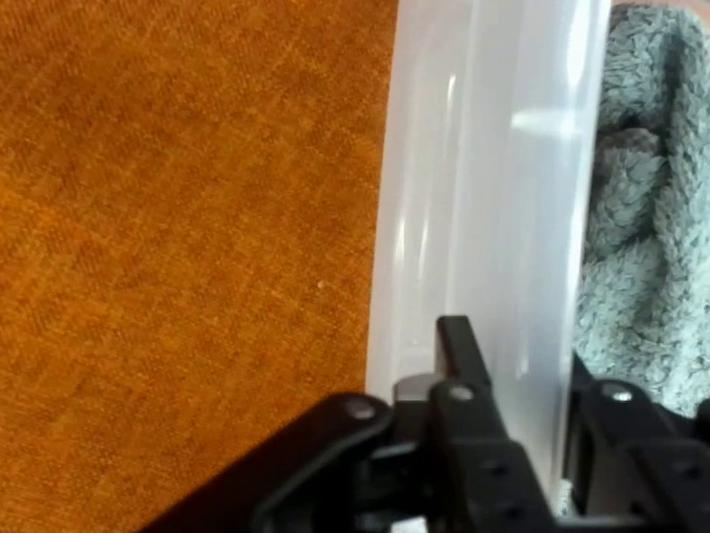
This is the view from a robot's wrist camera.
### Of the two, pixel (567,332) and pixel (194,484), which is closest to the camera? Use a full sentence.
Comparing pixel (567,332) and pixel (194,484), the smaller distance from the camera belongs to pixel (567,332).

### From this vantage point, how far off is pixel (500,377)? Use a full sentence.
Pixel (500,377) lies at roughly 151mm from the camera.

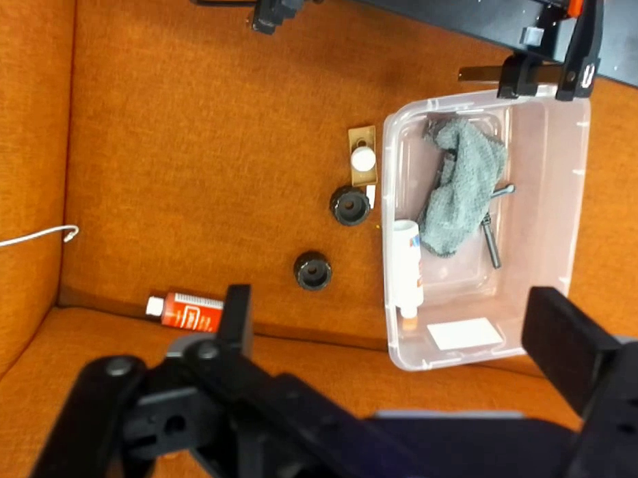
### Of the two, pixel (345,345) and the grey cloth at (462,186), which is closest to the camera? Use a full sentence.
Comparing pixel (345,345) and the grey cloth at (462,186), the smaller distance from the camera belongs to the grey cloth at (462,186).

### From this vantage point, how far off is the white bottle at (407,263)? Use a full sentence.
The white bottle at (407,263) lies at roughly 777mm from the camera.

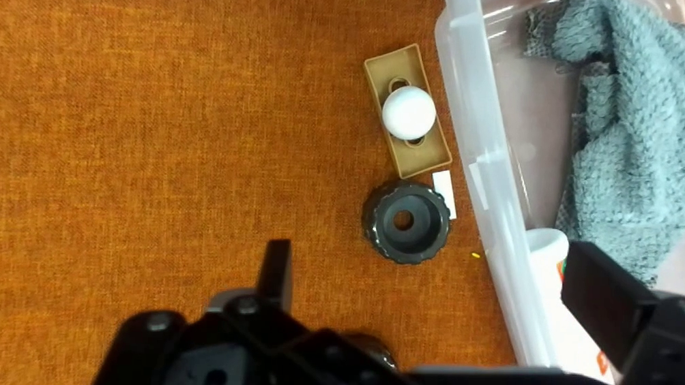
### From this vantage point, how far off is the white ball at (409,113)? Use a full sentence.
The white ball at (409,113) lies at roughly 339mm from the camera.

